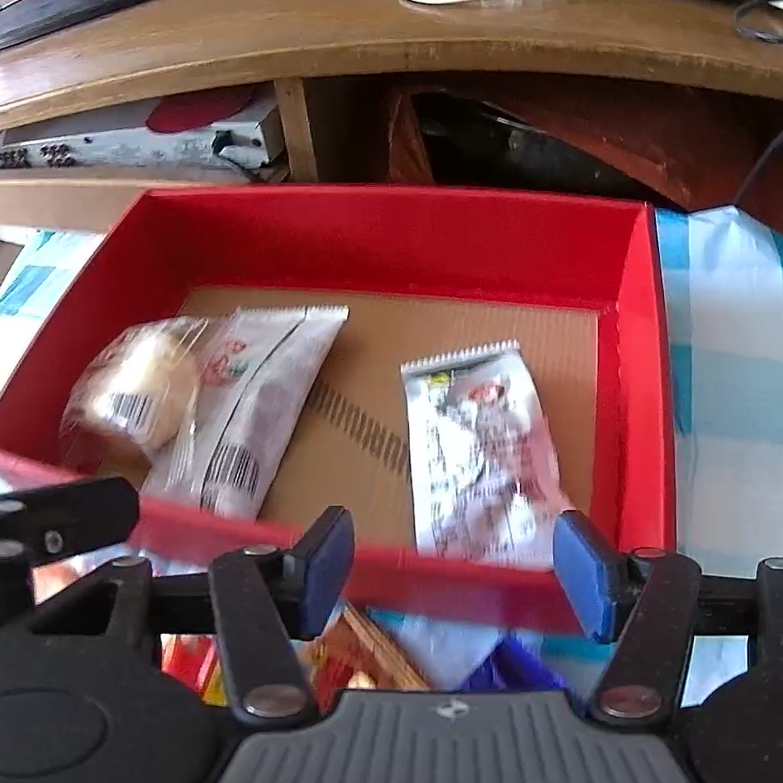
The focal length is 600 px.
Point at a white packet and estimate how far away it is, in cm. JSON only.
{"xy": [484, 464], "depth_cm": 23.0}
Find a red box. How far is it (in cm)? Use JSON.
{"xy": [520, 248], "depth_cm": 30.2}
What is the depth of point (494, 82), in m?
0.369
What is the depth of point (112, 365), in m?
0.254
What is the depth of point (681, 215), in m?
0.339
